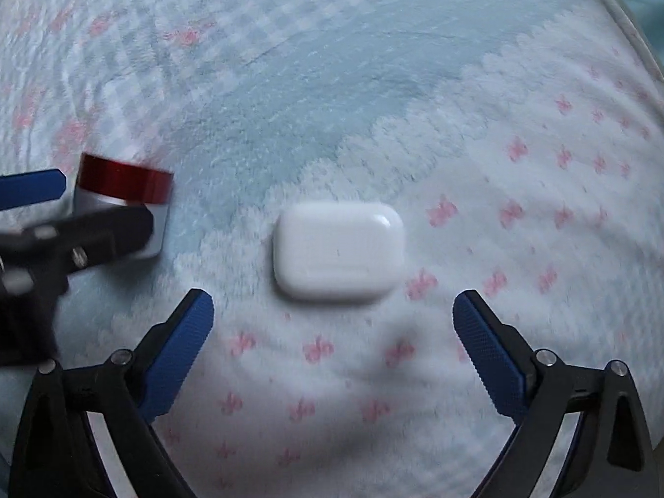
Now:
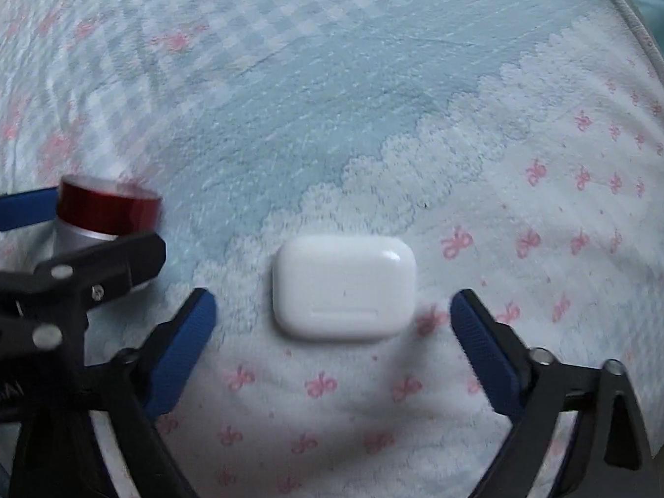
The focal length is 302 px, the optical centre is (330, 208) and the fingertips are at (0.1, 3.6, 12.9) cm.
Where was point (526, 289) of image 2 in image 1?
[512, 258]
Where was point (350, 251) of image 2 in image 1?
[344, 216]
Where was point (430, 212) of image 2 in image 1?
[417, 184]
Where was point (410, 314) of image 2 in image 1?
[399, 273]
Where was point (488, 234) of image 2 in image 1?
[471, 205]
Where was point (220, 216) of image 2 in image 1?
[227, 189]
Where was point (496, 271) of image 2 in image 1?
[481, 240]
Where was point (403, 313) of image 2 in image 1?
[393, 272]
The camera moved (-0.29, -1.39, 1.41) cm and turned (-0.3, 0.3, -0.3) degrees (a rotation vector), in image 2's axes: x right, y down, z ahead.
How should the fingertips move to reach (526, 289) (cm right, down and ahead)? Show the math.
Match in image 1: (512, 258)
Lens distortion: too large to triangulate
Depth by eye ≈ 12.2 cm
Right of the camera ≈ 9.7 cm
Down from the camera ≈ 4.0 cm
From the fingertips = (right, down, depth) - fingertips = (9.7, 4.0, 12.2) - (0.1, 3.6, 12.9) = (9.6, 0.4, -0.7) cm
Is that point where the fingertips would close? no
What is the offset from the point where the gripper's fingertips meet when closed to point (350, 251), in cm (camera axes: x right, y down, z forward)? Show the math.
Match in image 1: (344, 216)
Lens distortion: small
Corrected for the turn = (344, 216) rotated by (0.3, -0.3, 0.3) degrees = (342, 214)
Disparity in y = 214 - 251 = -37 px
Pixels from centre = 214 - 208 = 6 px
Depth = (focal length * move down - pixels from centre * move ahead) / disparity = (302 * (-1.39) - 6 * 1.41) / (-37) = (-419.78 - 8.46) / (-37) = -428.24 / (-37) = 11.6 cm
Right of the camera = (x - centre x) * depth / focal length = (350 - 330) * 11.6 / 302 = 0.8 cm
Down from the camera = (y - centre y) * depth / focal length = (251 - 208) * 11.6 / 302 = 1.7 cm
From the fingertips = (right, down, depth) - fingertips = (0.8, 1.7, 11.6) - (0.1, 3.6, 12.9) = (0.7, -1.9, -1.3) cm
Is that point where the fingertips would close? no
